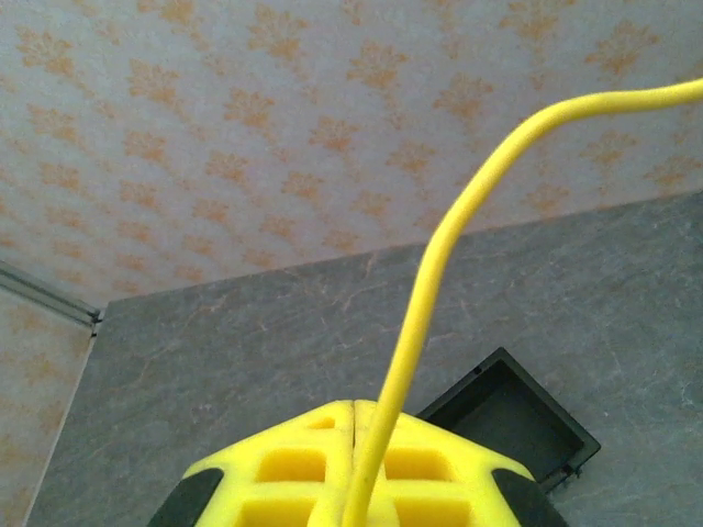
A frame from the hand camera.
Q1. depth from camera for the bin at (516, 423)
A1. Approximately 461 millimetres.

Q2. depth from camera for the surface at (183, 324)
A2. Approximately 728 millimetres.

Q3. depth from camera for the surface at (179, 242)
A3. Approximately 663 millimetres.

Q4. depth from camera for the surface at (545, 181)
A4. Approximately 528 millimetres.

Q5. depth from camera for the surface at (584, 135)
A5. Approximately 468 millimetres.

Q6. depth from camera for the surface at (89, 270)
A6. Approximately 742 millimetres.

